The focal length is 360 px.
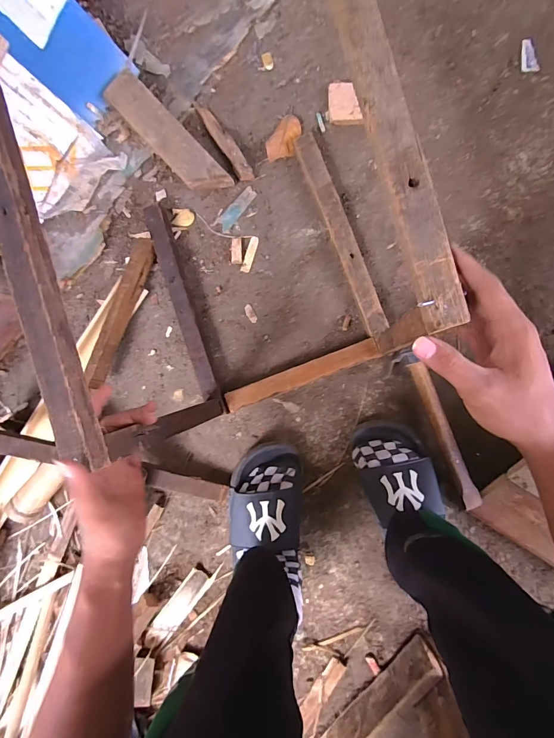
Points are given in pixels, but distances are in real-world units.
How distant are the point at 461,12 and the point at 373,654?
1010 mm

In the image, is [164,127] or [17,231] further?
[164,127]

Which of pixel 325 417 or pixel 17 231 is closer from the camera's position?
pixel 17 231

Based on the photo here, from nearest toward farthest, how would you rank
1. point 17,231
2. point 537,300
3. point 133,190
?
point 17,231 < point 537,300 < point 133,190

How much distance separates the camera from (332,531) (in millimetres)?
570

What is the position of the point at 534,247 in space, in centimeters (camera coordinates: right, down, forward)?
(39.0, -18.4, 54.2)

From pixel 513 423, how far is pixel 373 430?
0.943ft

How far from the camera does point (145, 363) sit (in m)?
0.596

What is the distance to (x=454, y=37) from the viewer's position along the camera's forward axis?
0.555 meters

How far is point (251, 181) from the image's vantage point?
0.575 metres

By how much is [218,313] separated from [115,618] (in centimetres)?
41.4

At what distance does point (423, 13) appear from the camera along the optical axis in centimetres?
55.7

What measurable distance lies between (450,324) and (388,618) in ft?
1.704

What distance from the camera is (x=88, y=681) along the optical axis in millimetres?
286

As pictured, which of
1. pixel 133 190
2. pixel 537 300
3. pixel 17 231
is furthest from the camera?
pixel 133 190

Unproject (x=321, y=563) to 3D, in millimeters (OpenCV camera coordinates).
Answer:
(72, 310, 570)

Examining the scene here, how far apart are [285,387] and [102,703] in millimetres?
390

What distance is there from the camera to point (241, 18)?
22.62 inches

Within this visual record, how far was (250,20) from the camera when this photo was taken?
0.574 m

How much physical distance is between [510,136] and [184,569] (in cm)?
86.2

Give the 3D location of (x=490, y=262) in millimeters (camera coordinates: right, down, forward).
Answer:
(326, -162, 547)

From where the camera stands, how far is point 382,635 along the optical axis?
56.6cm
